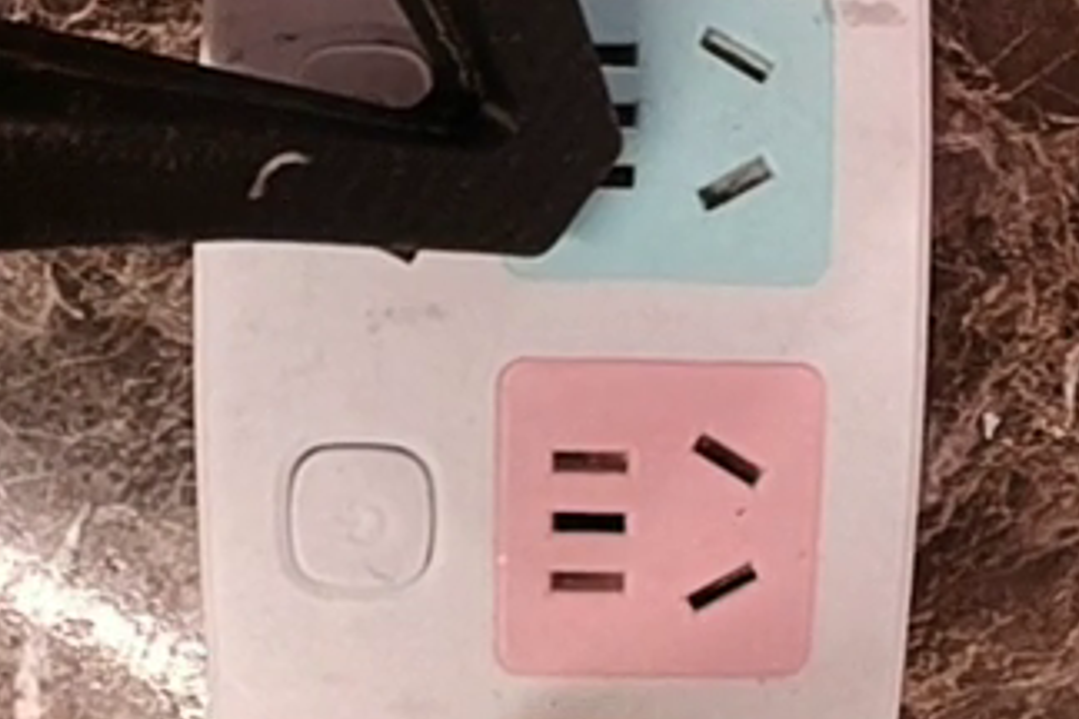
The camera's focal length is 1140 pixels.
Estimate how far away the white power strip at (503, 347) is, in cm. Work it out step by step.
Real size ≈ 7.5 cm
Opposite edges: (198, 347), (920, 347)
Size in pixels = 920 - 198 = 722 px
Depth = focal length * real size / size in pixels = 1140 * 7.5 / 722 = 11.8 cm
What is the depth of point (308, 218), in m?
0.085
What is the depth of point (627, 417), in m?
0.115
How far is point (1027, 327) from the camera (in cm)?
14.5
